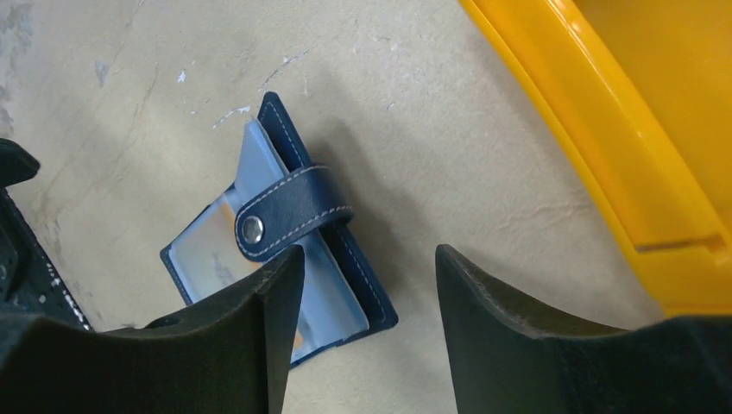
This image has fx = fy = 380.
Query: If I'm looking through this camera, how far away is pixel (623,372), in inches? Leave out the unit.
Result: 1.7
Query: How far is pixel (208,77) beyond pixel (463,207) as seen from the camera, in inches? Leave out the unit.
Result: 2.3
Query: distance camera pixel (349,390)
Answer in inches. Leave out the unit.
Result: 7.6
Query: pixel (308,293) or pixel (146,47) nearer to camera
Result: pixel (308,293)
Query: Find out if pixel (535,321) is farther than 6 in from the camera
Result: no
